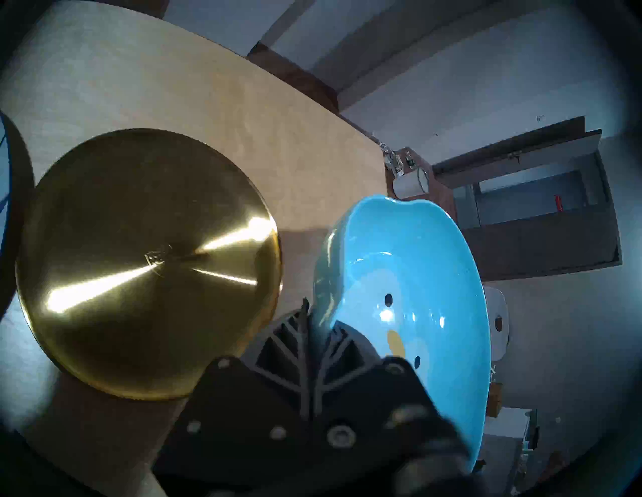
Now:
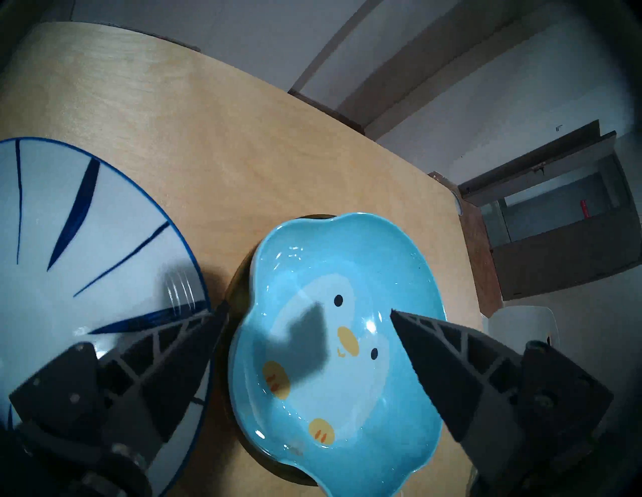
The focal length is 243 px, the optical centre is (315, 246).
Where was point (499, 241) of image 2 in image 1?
[468, 224]
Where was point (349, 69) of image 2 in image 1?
[325, 28]
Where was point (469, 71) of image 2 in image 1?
[448, 43]
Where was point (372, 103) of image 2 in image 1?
[348, 66]
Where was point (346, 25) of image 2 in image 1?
out of view
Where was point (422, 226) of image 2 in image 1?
[326, 173]
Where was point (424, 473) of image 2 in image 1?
hidden
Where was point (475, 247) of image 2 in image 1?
hidden
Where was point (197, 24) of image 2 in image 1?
out of view
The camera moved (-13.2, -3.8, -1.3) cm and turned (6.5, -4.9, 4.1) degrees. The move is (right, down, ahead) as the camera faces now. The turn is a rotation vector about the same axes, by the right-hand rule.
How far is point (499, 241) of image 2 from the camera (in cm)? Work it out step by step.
Match in image 1: (468, 224)
Lens distortion: too large to triangulate
Depth ≈ 402.4 cm
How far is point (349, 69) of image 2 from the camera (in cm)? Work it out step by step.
Match in image 1: (325, 28)
Lens distortion: too large to triangulate
Depth ≈ 142.7 cm
